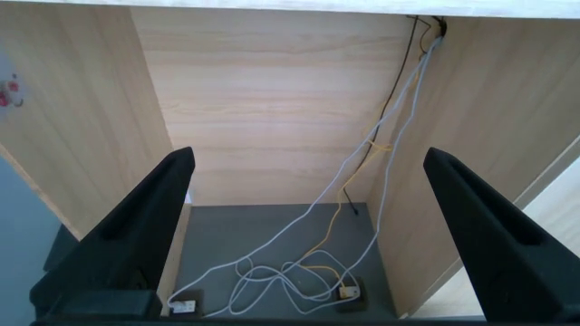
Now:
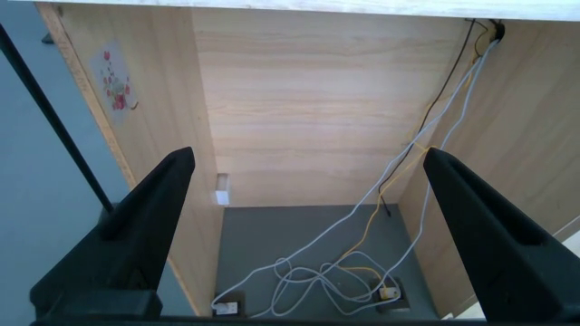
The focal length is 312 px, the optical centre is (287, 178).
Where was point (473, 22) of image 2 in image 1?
[416, 19]
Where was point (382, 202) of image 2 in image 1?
[348, 201]
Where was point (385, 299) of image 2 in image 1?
[344, 298]
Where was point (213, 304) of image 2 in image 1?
[169, 302]
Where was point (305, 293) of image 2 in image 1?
[264, 292]
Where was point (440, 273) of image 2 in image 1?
[399, 273]
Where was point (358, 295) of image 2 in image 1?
[316, 294]
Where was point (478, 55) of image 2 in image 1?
[423, 52]
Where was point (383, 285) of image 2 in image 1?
[342, 284]
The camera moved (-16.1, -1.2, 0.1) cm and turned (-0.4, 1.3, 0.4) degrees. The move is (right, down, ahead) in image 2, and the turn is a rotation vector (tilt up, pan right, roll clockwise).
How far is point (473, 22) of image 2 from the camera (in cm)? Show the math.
Same point in image 1: (416, 19)
Lens distortion: small
Corrected for the turn = (416, 19) rotated by (0.4, -1.3, -0.4) degrees = (407, 17)
Disparity in x = 407 − 473 = -66 px
Pixels from centre = 407 − 287 = 120 px
Depth = (focal length × move right − pixels from centre × move ahead) ÷ disparity = (312 × (-16.1) − 120 × 0.1) ÷ (-66) = (-5023.2 − 12) ÷ (-66) = -5035.2 ÷ (-66) = 76.3 cm
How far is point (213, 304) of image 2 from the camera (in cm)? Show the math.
Same point in image 1: (169, 302)
Lens distortion: small
Corrected for the turn = (169, 302) rotated by (0.4, -1.3, -0.4) degrees = (162, 301)
Disparity in x = 162 − 213 = -51 px
Pixels from centre = 162 − 287 = -125 px
Depth = (focal length × move right − pixels from centre × move ahead) ÷ disparity = (312 × (-16.1) − (-125) × 0.1) ÷ (-51) = (-5023.2 − (-12.5)) ÷ (-51) = -5010.7 ÷ (-51) = 98.2 cm
